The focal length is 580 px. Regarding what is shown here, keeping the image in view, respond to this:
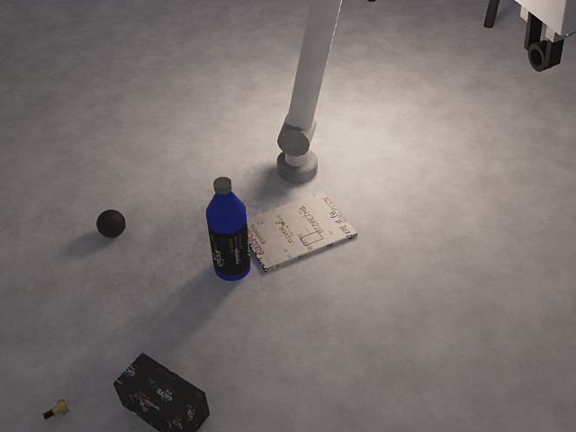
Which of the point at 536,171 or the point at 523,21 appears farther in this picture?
the point at 523,21

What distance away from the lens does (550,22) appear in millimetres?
912

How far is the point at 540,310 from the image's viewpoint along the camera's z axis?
103.2 cm

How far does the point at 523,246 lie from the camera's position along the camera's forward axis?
1140mm

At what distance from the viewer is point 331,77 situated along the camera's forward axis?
1.582 metres

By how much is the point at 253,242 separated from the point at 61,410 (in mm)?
453

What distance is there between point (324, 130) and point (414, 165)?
23.5 cm

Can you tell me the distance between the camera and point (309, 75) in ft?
3.615

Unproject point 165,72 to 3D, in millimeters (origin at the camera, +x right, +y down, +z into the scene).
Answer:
(-343, -401, 1619)

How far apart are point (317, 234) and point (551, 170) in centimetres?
55.1

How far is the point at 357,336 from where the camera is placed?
0.998m

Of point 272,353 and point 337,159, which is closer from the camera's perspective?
point 272,353

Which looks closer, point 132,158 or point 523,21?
point 132,158

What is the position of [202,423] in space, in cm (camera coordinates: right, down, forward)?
(-13.1, 31.5, 88.4)

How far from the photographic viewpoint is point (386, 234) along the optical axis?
116.6 centimetres

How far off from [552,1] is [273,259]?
62.3 cm

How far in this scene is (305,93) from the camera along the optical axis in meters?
1.131
